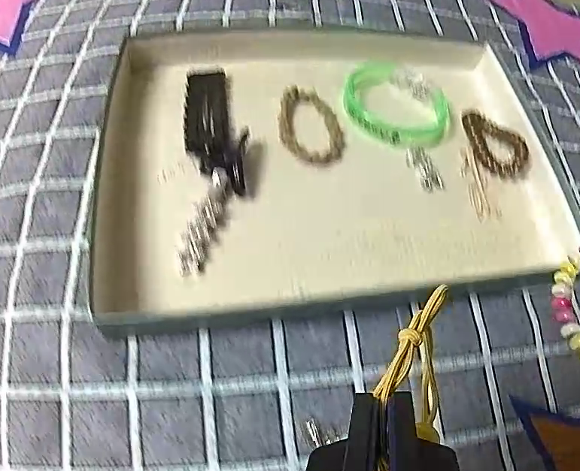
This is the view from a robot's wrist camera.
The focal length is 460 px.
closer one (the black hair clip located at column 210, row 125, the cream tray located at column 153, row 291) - The cream tray.
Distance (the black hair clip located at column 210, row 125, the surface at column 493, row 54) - 231 mm.
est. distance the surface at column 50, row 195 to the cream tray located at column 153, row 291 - 102 mm.
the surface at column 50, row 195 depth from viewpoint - 269 mm.
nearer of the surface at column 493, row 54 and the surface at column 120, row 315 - The surface at column 120, row 315.
